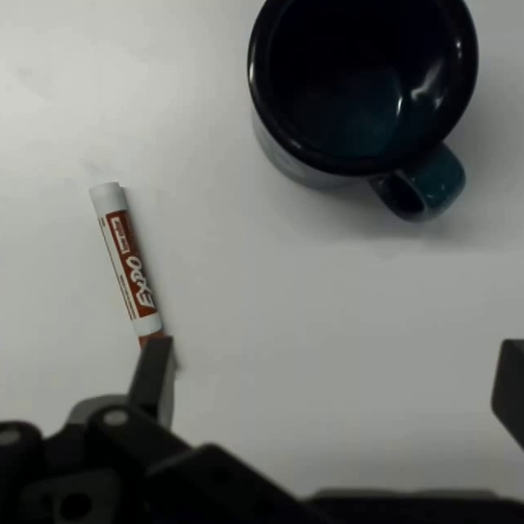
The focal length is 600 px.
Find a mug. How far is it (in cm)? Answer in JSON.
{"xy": [363, 58], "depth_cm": 34.6}
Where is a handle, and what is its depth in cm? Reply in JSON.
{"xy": [417, 189], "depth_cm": 28.8}
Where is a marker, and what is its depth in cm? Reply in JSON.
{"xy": [107, 193], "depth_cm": 36.6}
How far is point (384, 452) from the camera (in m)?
0.384
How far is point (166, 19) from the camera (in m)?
0.365
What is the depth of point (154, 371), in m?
0.136
